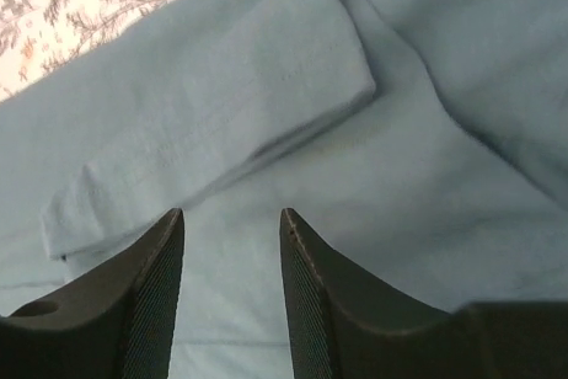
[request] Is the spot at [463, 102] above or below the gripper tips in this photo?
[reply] The spot at [463, 102] appears above the gripper tips in the photo.
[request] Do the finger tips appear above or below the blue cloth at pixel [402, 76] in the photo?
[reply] The finger tips appear below the blue cloth at pixel [402, 76] in the photo.
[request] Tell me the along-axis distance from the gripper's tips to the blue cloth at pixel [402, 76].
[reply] Around 4.8 cm forward.
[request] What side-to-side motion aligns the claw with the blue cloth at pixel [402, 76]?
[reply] That's 5.9 cm right.
